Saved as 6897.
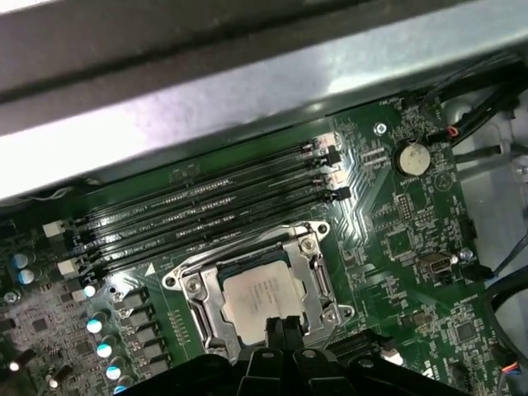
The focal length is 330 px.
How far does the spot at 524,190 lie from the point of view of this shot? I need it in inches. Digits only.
9.0
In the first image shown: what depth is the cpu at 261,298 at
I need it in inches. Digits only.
7.4
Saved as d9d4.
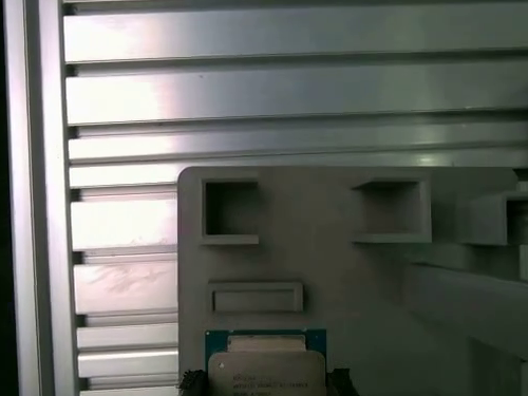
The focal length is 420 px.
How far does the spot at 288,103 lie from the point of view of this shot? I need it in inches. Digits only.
10.8
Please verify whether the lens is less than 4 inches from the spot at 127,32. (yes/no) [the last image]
no
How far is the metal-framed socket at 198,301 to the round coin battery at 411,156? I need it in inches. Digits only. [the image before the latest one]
6.0
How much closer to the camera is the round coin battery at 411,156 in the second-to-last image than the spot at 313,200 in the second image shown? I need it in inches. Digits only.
2.7
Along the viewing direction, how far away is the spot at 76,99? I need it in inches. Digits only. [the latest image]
10.4
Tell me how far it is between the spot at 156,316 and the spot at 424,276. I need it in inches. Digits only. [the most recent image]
6.4
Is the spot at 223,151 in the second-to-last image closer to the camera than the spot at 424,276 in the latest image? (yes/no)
yes
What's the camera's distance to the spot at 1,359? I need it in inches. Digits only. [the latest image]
40.2
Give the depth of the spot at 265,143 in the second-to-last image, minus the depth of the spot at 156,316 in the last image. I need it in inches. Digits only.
-2.8
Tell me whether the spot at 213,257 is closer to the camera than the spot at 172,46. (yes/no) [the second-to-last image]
no
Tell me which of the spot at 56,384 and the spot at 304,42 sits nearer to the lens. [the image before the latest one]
spot at 304,42
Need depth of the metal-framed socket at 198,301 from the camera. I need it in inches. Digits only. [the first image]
7.4
